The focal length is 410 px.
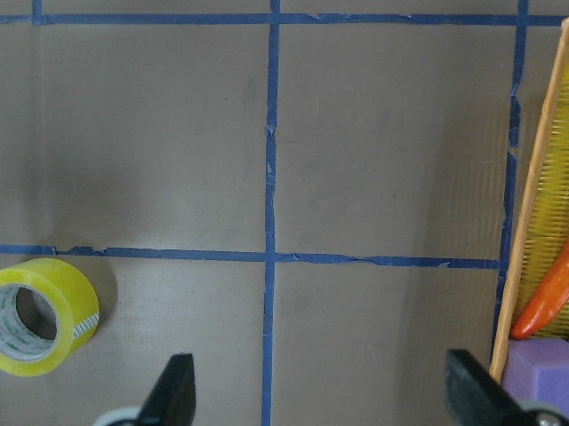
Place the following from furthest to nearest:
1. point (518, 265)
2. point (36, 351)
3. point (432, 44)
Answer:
point (36, 351)
point (432, 44)
point (518, 265)

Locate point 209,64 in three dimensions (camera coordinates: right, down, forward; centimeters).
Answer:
(-8.0, -14.6, 40.9)

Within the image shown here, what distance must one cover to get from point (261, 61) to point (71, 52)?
0.638ft

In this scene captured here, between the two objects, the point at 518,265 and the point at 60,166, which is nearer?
the point at 518,265

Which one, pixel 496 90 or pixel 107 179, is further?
pixel 107 179

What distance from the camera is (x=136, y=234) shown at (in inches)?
17.06

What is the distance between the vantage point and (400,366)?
0.432 metres

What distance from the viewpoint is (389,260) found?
1.380 feet

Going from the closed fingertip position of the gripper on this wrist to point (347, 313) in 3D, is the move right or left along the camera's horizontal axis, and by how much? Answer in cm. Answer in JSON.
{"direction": "right", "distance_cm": 4.9}

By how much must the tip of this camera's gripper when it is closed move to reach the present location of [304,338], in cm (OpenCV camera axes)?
(0.5, 7.6, 27.5)

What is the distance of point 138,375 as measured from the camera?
1.481 feet

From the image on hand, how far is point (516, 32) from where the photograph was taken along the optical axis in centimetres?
38.9

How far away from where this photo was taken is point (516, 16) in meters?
0.387

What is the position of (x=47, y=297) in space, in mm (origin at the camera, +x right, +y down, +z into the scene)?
(-234, 85, 396)

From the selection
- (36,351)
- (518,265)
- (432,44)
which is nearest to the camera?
(518,265)

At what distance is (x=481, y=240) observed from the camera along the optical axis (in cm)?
41.3

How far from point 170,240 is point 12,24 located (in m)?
0.272

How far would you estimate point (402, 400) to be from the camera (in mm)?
436

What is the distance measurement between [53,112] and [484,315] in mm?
491

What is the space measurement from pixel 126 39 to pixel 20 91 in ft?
0.414

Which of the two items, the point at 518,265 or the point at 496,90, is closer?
the point at 518,265

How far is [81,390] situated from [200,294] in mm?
181

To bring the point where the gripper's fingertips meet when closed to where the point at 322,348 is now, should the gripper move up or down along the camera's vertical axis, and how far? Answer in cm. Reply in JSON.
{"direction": "down", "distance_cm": 8.6}

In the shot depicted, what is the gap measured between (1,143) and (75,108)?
9.0cm

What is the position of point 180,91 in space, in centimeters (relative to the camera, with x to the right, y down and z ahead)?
(-11.0, -11.9, 41.3)

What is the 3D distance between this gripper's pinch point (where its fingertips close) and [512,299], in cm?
26.0

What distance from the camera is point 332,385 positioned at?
1.439 ft
